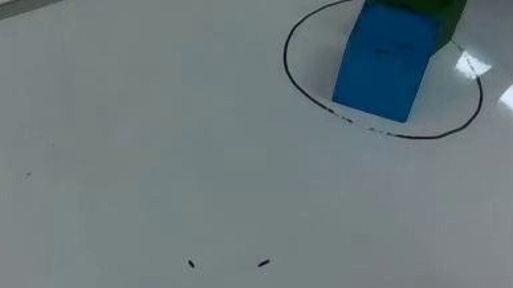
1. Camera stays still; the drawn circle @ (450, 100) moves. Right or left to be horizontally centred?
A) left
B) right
A) left
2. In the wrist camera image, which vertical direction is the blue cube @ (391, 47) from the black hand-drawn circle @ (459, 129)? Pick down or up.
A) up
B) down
A) up
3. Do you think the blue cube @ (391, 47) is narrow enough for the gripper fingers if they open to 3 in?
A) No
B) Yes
B) Yes
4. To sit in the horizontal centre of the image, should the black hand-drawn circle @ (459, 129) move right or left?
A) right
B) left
B) left
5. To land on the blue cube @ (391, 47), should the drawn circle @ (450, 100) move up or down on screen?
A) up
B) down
A) up
